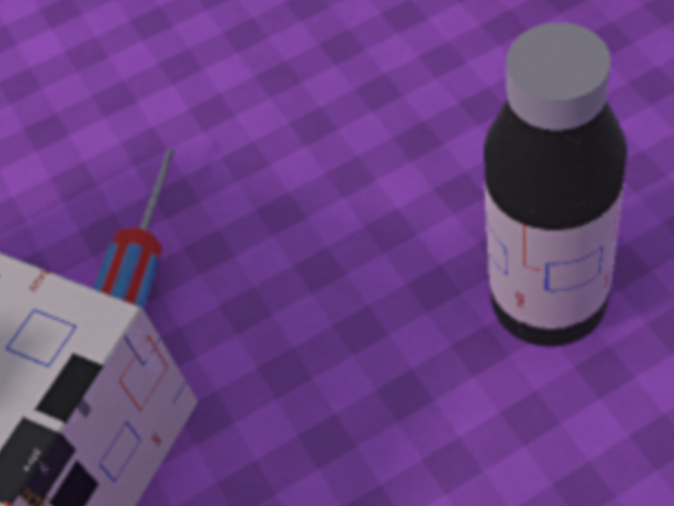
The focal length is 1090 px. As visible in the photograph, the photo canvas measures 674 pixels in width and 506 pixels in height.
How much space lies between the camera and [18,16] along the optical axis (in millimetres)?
554

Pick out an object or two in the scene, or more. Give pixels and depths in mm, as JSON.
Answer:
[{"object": "screwdriver", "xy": [134, 254], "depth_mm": 439}, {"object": "bottle", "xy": [553, 187], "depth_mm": 332}]

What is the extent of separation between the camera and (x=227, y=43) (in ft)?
1.721

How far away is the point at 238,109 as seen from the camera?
0.501 metres

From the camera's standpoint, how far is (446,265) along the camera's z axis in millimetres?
439

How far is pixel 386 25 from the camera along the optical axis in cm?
51.7
